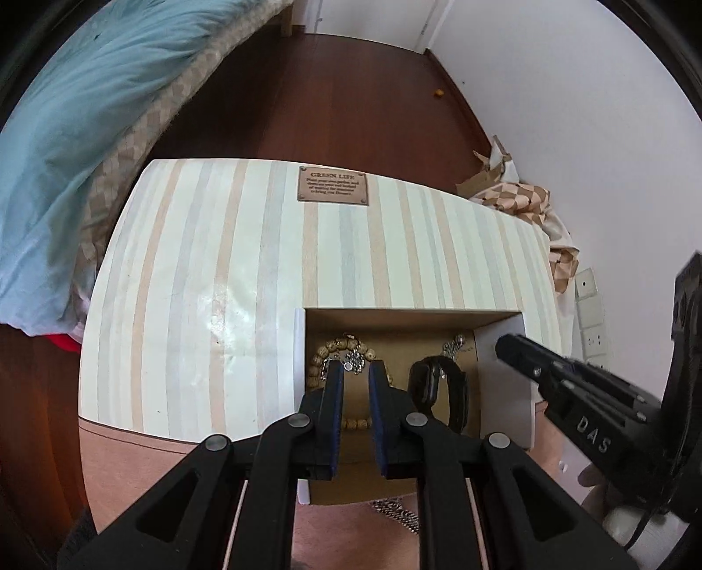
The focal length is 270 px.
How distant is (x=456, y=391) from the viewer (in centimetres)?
22.4

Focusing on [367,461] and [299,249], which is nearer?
[367,461]

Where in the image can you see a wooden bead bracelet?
(316, 360)

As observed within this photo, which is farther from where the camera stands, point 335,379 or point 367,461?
point 367,461

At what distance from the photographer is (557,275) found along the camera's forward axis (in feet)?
1.93

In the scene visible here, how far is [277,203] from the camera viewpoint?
0.817 feet

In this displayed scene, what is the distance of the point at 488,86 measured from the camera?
0.91 m

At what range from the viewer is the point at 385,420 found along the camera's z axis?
78mm

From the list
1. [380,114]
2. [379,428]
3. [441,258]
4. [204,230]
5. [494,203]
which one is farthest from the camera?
[380,114]

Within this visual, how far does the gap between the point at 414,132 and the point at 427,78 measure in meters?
0.76

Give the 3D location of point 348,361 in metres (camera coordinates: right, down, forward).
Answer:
(-0.004, 0.052, 0.216)

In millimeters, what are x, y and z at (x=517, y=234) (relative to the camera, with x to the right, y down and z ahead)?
(229, -87, 317)

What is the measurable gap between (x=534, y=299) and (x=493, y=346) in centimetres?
13.2

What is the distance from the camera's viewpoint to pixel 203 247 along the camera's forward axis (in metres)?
0.22

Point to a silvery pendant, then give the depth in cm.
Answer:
(353,362), 21.6 cm

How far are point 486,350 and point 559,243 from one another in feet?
1.98

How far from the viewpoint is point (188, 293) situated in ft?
0.67

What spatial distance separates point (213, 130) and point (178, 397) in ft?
3.39

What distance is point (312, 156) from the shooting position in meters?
0.84

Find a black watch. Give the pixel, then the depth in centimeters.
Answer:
(432, 386), 19.5 centimeters
